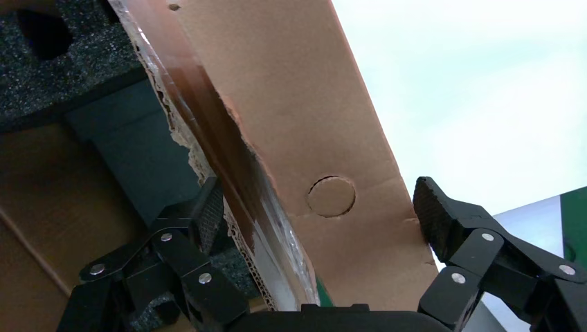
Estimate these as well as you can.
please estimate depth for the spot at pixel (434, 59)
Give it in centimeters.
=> Around 32.3 centimeters
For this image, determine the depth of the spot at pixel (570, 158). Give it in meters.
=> Around 0.368 meters
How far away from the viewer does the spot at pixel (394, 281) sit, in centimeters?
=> Around 13.4 centimeters
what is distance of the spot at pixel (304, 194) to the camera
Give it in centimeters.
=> Around 12.0 centimeters
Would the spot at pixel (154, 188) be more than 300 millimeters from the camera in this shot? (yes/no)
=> Yes
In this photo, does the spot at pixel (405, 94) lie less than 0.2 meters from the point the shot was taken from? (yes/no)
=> No
